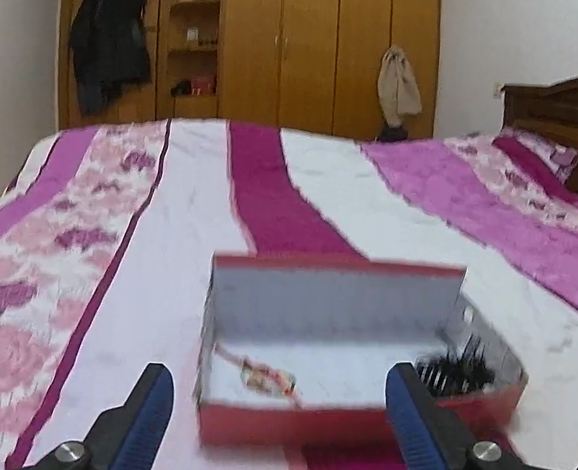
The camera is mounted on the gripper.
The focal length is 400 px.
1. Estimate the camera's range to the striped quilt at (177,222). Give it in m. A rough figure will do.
0.71
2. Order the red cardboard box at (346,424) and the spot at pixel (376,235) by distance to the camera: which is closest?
red cardboard box at (346,424)
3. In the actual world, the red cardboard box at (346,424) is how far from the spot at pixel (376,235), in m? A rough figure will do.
0.50
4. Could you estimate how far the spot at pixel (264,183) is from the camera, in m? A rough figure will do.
1.07
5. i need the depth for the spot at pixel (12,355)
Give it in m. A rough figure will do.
0.31
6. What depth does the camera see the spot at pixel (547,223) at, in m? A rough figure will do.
0.94
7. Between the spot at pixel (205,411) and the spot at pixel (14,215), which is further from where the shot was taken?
spot at pixel (14,215)
